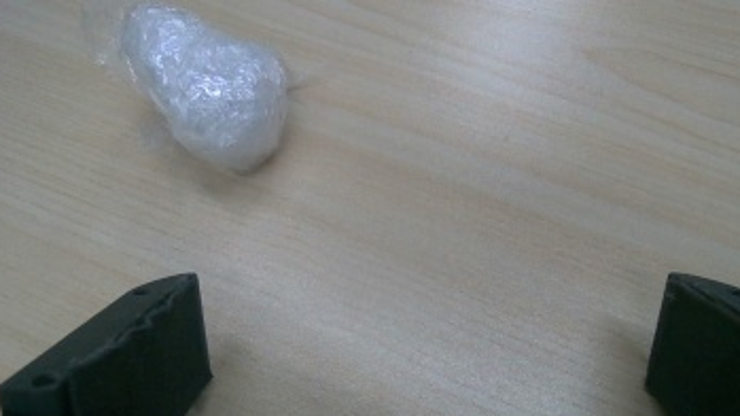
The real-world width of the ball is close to 0.030 metres.
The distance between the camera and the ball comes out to 0.109 metres.
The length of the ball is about 0.044 metres.
